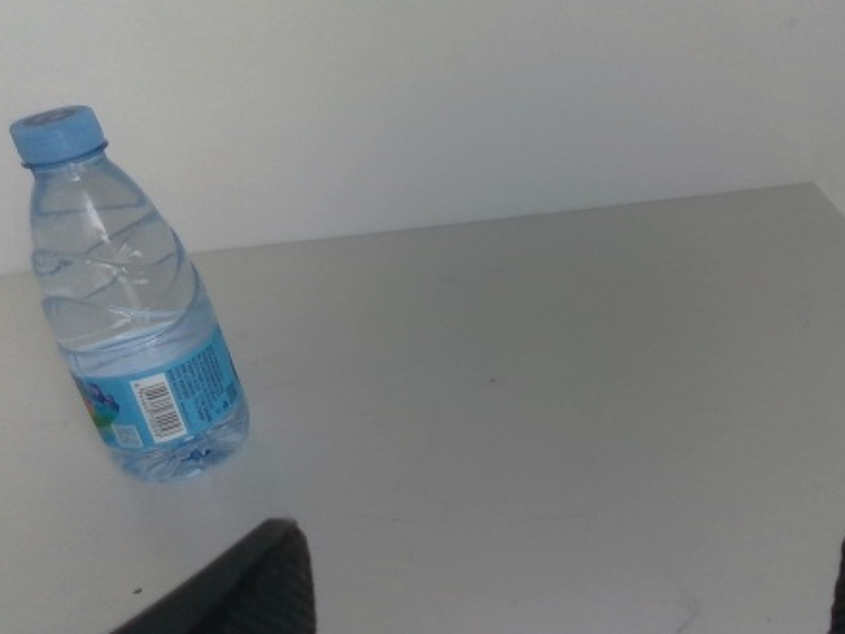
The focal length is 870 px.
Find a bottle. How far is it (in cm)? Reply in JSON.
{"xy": [127, 298], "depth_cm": 35.7}
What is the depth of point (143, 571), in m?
0.353
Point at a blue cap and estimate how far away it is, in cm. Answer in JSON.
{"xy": [58, 135], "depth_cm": 33.2}
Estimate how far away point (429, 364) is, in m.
0.466
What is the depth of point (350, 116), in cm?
58.4
